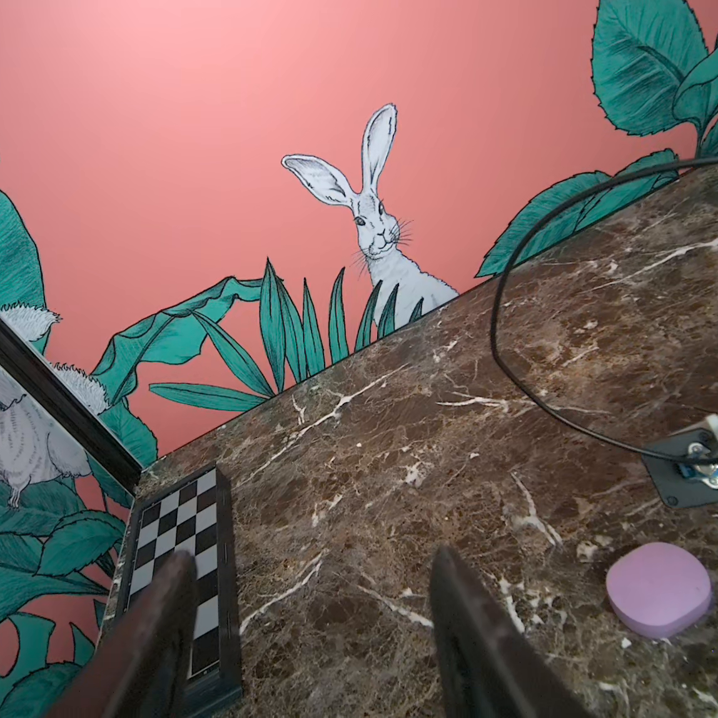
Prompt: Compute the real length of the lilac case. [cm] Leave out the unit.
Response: 6.1

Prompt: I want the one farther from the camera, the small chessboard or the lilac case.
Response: small chessboard

